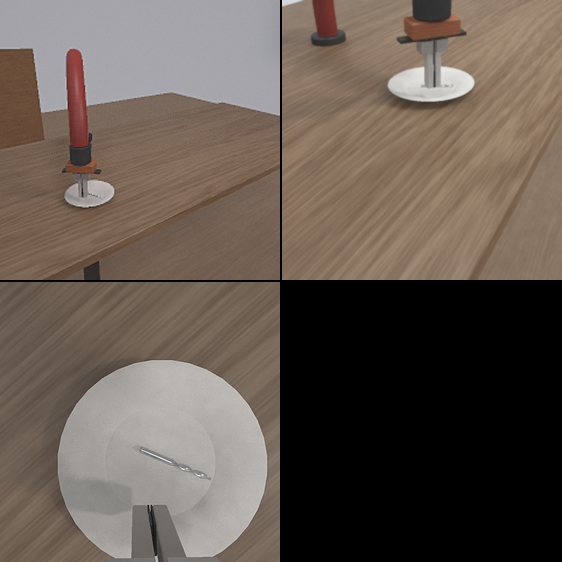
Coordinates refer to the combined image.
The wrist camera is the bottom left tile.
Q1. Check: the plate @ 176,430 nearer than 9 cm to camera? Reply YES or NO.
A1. NO.

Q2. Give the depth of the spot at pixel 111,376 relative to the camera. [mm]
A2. 164 mm.

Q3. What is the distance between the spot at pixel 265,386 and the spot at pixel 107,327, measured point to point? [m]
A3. 0.141 m.

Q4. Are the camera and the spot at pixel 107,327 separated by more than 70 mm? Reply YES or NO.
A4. YES.

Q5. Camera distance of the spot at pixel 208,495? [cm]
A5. 17.4 cm.

